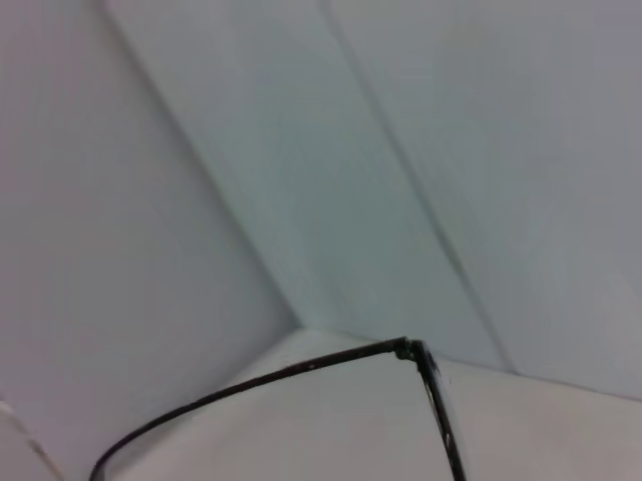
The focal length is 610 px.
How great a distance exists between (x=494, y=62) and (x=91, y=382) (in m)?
0.64

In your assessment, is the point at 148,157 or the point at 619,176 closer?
the point at 619,176

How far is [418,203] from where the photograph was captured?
1.827 feet

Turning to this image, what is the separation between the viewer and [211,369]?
2.920 ft

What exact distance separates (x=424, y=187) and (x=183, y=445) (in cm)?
48.1

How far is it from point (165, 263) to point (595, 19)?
0.65 m

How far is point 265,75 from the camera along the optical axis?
621 mm

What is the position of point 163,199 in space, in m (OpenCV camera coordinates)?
(-0.228, -0.059, 0.842)

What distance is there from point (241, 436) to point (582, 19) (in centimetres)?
58.7

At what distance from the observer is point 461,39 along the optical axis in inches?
16.34

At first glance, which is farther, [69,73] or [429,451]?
[69,73]

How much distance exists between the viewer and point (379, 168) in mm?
571

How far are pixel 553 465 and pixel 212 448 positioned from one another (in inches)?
16.54

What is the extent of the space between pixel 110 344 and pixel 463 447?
485 millimetres

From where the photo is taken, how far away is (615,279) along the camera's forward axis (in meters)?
0.44

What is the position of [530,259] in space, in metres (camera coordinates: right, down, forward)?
(0.162, 0.014, 0.490)

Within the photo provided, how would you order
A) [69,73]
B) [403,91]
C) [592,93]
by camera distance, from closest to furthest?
[592,93]
[403,91]
[69,73]

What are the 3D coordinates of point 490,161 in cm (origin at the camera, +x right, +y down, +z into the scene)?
(12.2, -6.1, 46.0)

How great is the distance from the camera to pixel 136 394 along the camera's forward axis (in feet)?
2.71

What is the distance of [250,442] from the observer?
28.22 inches

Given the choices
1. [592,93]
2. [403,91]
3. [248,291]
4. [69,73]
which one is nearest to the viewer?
[592,93]

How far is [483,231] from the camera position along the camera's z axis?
51.3 centimetres

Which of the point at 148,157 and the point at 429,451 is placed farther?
the point at 148,157
